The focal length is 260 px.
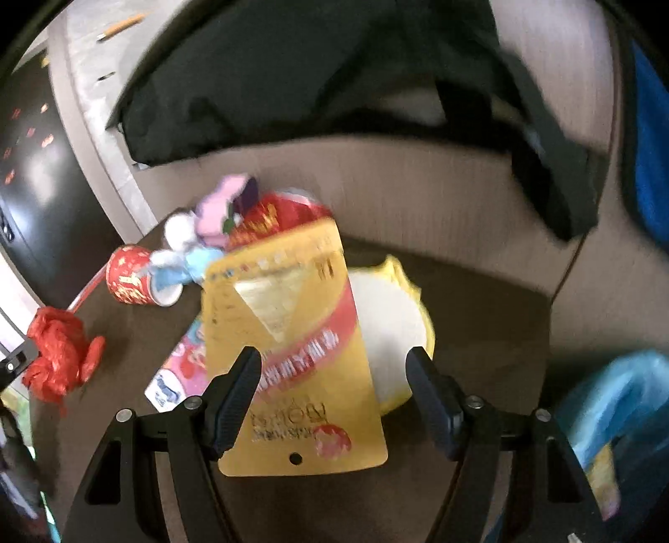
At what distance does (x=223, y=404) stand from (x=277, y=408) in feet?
0.20

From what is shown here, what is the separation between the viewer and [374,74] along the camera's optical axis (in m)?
0.12

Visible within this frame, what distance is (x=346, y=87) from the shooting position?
137 mm

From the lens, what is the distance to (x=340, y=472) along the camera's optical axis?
0.353 ft

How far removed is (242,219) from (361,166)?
0.373 ft

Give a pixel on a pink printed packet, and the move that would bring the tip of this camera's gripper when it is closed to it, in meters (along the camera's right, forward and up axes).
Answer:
(183, 366), offset (-0.102, 0.017, -0.020)

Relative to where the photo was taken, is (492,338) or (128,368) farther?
(128,368)

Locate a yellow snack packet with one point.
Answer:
(292, 342)

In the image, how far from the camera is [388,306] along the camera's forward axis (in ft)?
0.52

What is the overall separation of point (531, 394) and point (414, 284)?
12.0cm

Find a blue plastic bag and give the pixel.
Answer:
(619, 401)

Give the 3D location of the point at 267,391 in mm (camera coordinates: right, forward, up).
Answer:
(-36, 132, -61)

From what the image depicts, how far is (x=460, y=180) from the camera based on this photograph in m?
0.15

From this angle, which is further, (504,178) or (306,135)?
(306,135)

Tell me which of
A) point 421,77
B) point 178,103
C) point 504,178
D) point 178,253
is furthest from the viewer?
point 178,103

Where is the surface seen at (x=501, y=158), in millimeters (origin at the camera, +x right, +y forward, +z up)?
(105, 121, 78)

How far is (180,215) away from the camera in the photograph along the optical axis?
0.652 ft

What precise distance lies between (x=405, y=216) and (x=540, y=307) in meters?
0.13

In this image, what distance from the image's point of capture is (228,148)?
255 millimetres

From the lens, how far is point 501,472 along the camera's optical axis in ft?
0.29
